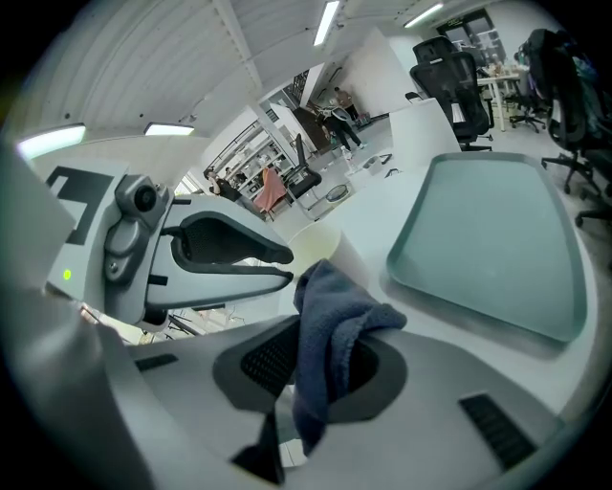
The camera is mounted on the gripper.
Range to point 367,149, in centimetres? Point 367,149 lies at roughly 275.7 centimetres from the camera.
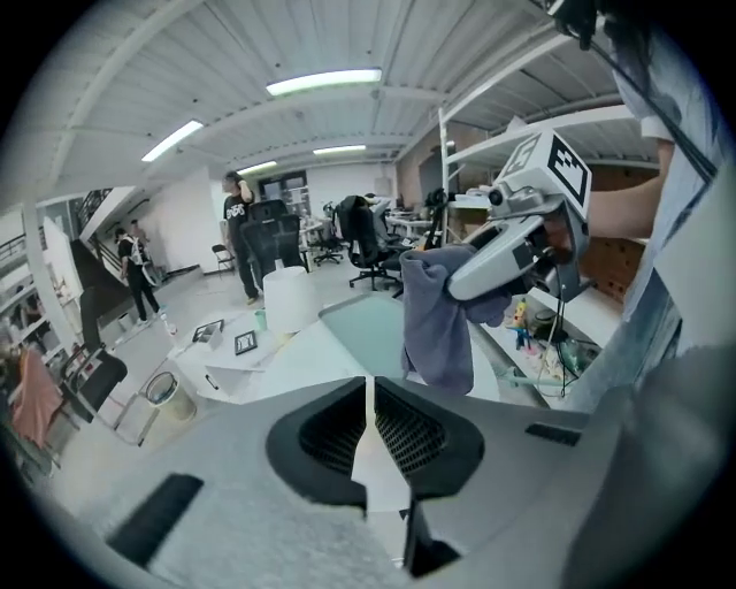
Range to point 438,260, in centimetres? Point 438,260 lies at roughly 14.4 centimetres from the camera.
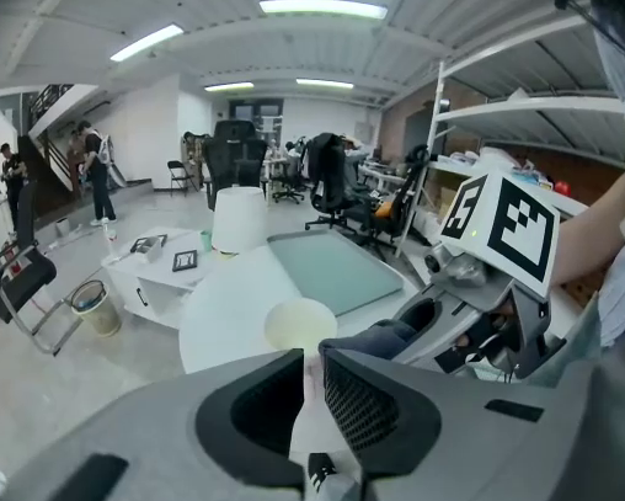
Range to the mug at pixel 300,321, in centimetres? The mug at pixel 300,321 lies at roughly 19.3 centimetres from the camera.
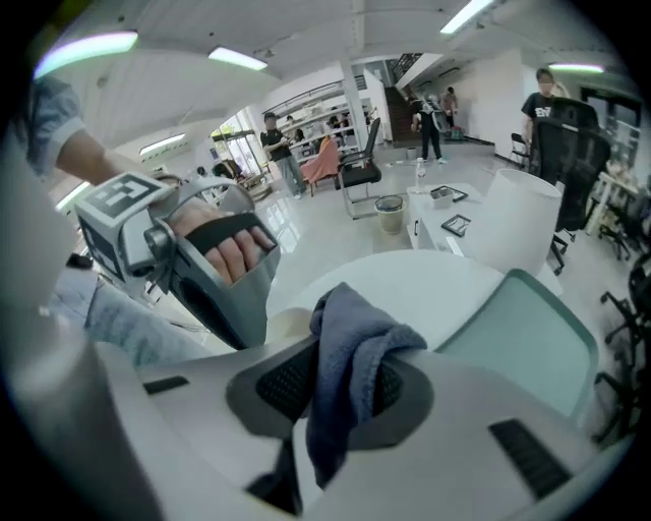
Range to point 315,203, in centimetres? Point 315,203 lies at roughly 247.8 centimetres from the camera.
